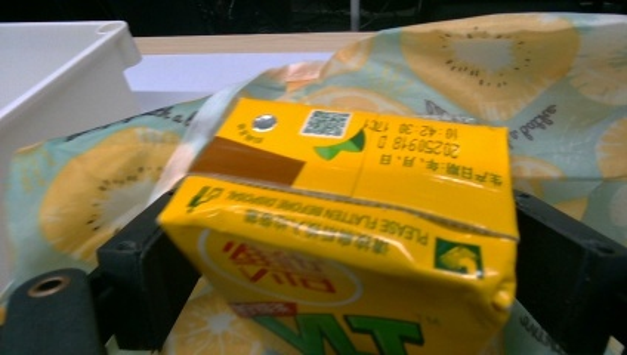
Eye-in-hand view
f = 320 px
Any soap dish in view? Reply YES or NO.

NO

